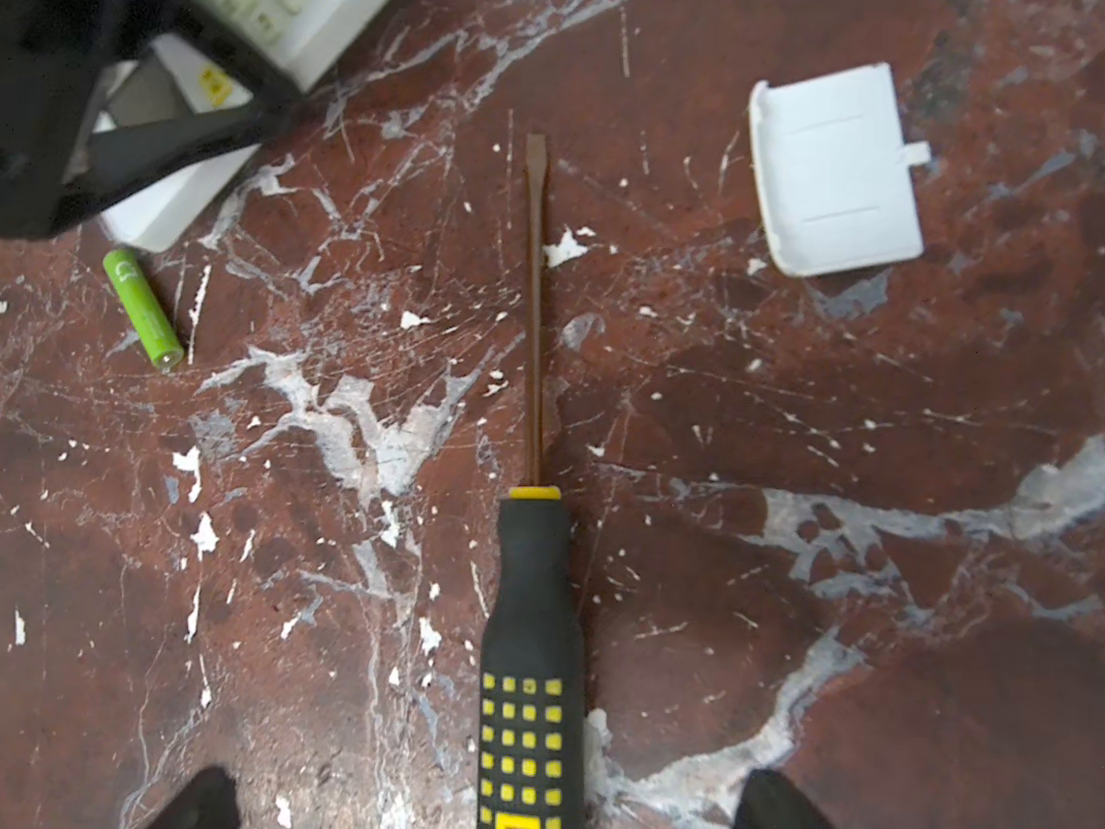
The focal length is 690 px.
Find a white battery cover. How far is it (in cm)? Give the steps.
Pixel: (837, 166)
Edge pixels: (827, 76), (858, 269)
Size in the image = √((858 - 827)² + (269 - 76)²) = 195 px
Real size ≈ 4.9 cm
Distance = focal length × real size / size in the image = 690 × 4.9 / 195 = 17.3 cm
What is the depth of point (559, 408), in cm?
19.4
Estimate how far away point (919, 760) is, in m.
0.159
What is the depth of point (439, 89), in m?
0.217
